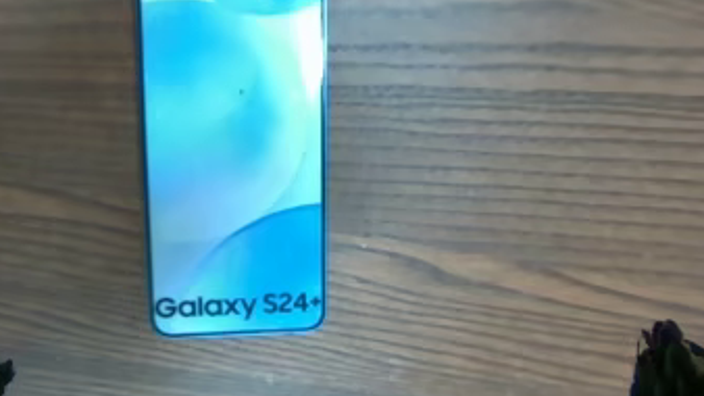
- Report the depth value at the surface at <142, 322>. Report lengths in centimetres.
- about 29.6 cm
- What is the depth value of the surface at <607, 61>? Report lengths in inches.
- about 11.9 in
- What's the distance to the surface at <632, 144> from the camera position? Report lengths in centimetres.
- about 31.3 cm
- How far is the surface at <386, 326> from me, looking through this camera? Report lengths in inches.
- about 12.4 in
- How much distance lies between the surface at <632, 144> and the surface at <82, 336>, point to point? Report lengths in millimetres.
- about 259 mm
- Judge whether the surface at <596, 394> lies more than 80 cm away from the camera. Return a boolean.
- false
